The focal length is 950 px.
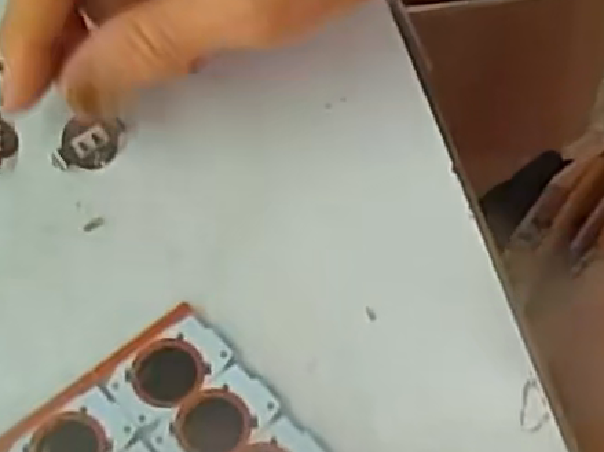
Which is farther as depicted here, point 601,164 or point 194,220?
point 601,164

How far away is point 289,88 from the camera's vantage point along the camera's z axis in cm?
29.5

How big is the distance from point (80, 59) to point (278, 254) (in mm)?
78

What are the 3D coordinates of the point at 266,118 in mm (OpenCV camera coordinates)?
(-11, -33, 289)

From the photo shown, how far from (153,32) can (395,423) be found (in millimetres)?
121

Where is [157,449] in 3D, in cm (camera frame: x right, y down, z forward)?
(-3.5, 5.4, 23.0)

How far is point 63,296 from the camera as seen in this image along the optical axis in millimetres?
254

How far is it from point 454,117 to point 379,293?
0.695 meters

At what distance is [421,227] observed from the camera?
27.0 centimetres

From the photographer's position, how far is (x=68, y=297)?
253 mm

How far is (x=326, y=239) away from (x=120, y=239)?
5.8cm

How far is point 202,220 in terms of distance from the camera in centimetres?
26.8

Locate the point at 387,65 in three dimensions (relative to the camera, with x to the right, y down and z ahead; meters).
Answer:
(0.027, -0.051, 0.301)

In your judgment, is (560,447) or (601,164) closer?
(560,447)

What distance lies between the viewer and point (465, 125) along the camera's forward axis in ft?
3.052

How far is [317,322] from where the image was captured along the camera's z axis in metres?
0.253

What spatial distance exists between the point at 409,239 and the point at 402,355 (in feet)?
0.118

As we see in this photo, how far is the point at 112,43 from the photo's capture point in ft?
0.846

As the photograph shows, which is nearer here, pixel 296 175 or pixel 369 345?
pixel 369 345

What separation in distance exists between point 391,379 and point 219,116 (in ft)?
0.318

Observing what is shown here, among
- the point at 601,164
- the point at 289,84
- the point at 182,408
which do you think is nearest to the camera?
the point at 182,408

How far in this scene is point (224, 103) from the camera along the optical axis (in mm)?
290

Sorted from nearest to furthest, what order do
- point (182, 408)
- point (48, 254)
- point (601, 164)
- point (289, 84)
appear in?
point (182, 408)
point (48, 254)
point (289, 84)
point (601, 164)
